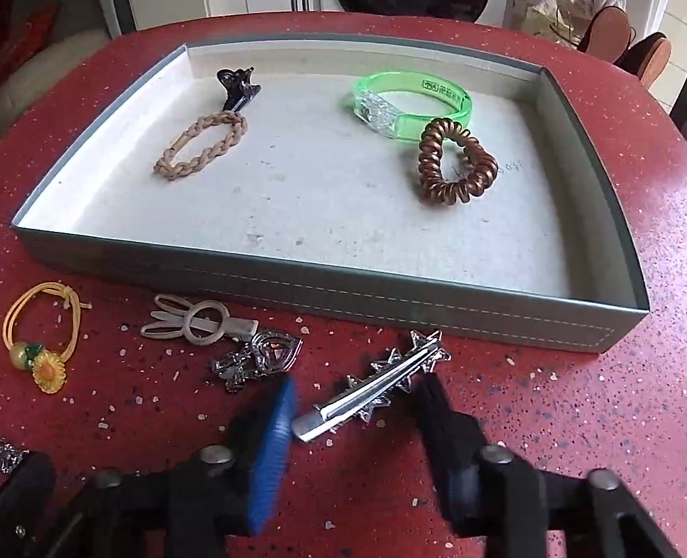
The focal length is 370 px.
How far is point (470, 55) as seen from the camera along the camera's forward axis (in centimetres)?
22.8

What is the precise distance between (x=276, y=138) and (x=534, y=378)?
184mm

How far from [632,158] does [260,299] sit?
0.939 ft

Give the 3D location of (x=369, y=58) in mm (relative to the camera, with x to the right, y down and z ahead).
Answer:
(18, -166, 246)

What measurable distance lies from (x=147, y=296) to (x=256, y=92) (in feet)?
0.552

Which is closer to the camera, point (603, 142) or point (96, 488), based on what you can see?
point (96, 488)

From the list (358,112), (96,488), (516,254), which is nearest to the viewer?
(96,488)

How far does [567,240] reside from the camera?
0.161 meters

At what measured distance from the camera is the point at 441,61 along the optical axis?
0.775 ft

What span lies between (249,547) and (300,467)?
3.5 centimetres

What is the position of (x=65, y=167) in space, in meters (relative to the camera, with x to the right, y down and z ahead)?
(-0.163, -0.067, 0.167)

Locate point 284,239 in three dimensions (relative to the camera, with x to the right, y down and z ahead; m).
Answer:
(-0.026, -0.018, 0.164)

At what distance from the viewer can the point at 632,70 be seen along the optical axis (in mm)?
581

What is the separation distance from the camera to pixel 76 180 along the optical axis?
17.8 cm

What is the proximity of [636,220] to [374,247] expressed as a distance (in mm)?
171

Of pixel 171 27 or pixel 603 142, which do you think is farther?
pixel 171 27

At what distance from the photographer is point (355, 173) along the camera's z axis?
187mm

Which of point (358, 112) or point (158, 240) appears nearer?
point (158, 240)

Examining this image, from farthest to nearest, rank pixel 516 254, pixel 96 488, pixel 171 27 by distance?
pixel 171 27 → pixel 516 254 → pixel 96 488

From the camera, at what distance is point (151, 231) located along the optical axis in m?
0.171

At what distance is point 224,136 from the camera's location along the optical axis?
0.212m

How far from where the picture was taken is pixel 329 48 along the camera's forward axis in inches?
9.60

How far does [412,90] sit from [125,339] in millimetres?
237
